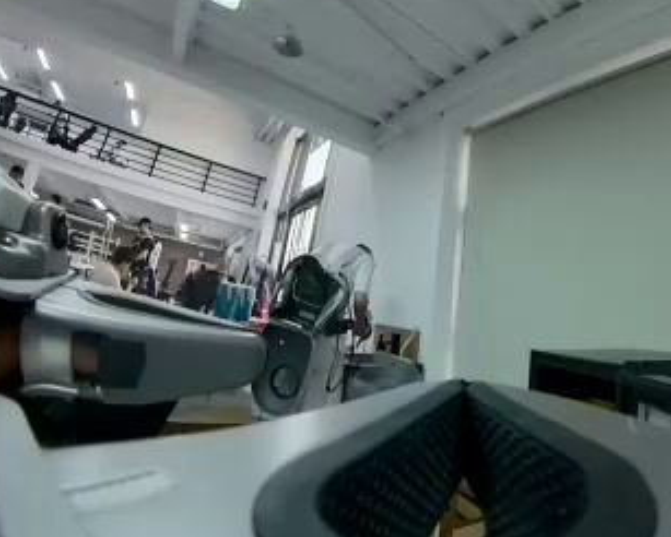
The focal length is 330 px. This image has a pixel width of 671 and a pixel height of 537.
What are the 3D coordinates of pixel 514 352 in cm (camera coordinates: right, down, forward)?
(97.9, 51.4, 167.8)

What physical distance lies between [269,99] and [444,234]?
1.89m

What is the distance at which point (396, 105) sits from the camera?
2696 millimetres

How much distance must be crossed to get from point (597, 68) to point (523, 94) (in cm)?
50.8

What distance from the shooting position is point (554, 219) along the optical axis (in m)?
1.52

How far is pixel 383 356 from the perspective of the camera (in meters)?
2.22

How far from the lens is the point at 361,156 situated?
3.45 metres

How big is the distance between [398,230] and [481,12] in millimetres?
1681

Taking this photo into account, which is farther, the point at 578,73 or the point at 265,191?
the point at 265,191

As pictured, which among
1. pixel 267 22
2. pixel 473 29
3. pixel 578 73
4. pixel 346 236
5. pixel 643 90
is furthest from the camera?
pixel 346 236

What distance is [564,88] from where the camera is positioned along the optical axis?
4.778 ft

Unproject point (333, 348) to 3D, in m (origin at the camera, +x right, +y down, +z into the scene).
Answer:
(-0.019, 0.373, 1.602)

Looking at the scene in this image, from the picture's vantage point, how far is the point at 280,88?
2.75 metres

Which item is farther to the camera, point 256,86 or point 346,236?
point 346,236

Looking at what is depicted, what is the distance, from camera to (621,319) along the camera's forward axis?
44.40 inches

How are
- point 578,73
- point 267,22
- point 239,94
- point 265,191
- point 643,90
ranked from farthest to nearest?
point 265,191, point 239,94, point 267,22, point 578,73, point 643,90

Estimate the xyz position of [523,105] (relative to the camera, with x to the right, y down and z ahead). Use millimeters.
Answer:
(1172, -1081, 1748)

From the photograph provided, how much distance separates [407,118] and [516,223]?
54.71 inches

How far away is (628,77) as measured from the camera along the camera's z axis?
111.2 cm

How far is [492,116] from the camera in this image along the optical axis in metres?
1.96

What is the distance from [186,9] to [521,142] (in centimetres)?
245.2

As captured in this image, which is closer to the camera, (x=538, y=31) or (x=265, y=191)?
(x=538, y=31)

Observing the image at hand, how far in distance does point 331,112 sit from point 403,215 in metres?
1.23
